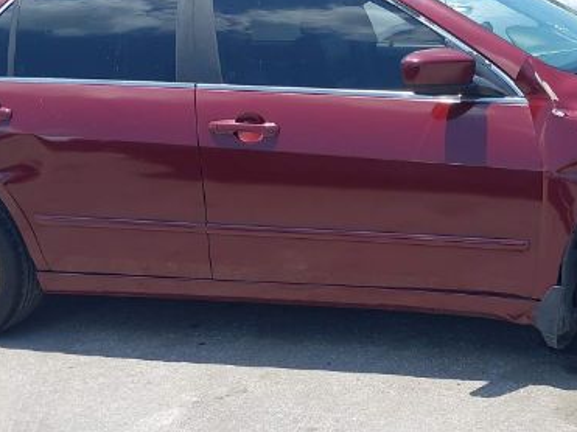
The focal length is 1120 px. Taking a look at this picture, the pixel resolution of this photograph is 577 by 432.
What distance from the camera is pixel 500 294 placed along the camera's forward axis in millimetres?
4017

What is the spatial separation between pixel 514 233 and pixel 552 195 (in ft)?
0.65

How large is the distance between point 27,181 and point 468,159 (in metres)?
1.87

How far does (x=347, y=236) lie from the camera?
4178 mm

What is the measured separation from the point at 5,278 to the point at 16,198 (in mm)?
361

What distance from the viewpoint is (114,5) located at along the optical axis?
467 centimetres

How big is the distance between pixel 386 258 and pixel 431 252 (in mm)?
179

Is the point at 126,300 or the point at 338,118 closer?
the point at 338,118

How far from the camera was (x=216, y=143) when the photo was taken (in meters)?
4.31

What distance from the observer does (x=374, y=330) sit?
185 inches

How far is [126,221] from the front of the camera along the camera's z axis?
4.56m

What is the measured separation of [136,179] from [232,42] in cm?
66

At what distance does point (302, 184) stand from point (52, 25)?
138 centimetres

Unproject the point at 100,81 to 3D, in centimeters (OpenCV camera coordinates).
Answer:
(-76, -55, 459)

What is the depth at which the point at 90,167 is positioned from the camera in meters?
4.56

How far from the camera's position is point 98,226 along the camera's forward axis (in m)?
4.62

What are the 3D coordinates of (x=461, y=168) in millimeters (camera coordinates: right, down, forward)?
(614, -169, 3941)

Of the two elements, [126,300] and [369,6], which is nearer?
[369,6]

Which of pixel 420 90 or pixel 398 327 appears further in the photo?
pixel 398 327

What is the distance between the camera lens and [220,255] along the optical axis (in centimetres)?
442

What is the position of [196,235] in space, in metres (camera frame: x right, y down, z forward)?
(-0.36, 0.07, 4.44)
